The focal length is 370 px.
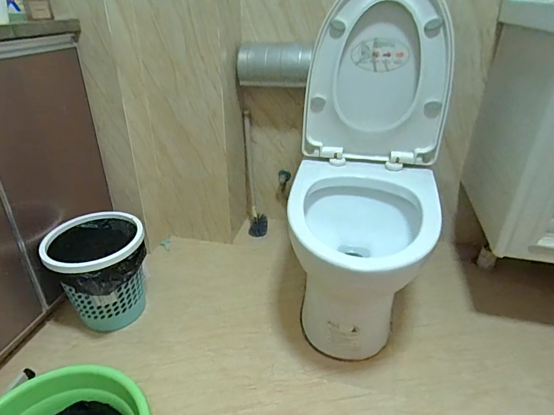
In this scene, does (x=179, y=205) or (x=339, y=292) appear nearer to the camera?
(x=339, y=292)

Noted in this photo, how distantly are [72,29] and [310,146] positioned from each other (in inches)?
28.77

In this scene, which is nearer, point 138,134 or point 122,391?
point 122,391

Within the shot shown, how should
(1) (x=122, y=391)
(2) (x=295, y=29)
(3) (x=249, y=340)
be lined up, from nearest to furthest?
(1) (x=122, y=391), (3) (x=249, y=340), (2) (x=295, y=29)

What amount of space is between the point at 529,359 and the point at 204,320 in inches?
33.11

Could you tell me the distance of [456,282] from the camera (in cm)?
123.4

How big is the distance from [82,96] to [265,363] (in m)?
0.93

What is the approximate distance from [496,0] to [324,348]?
3.318 ft

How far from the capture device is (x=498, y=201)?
964 mm

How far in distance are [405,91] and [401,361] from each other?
0.70 meters

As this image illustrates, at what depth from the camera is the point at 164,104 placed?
118.7 cm

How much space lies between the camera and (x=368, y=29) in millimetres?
933

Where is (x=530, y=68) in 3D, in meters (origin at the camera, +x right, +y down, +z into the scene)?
(0.559, -0.310, 0.883)

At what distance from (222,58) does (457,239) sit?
98.3cm

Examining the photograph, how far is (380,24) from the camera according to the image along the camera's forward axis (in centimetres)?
92.3

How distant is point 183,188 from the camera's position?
1.32 m

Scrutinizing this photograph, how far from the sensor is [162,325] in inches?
41.97

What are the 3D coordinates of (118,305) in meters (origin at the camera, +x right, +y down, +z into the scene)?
(-0.438, 0.272, 0.995)

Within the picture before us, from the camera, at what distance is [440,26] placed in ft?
2.90

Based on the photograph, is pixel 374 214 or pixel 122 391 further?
pixel 374 214

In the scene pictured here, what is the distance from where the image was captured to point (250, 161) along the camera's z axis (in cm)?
140.7

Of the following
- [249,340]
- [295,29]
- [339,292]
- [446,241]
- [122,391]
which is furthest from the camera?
[446,241]

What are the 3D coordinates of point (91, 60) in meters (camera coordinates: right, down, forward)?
(-0.532, -0.422, 1.030)
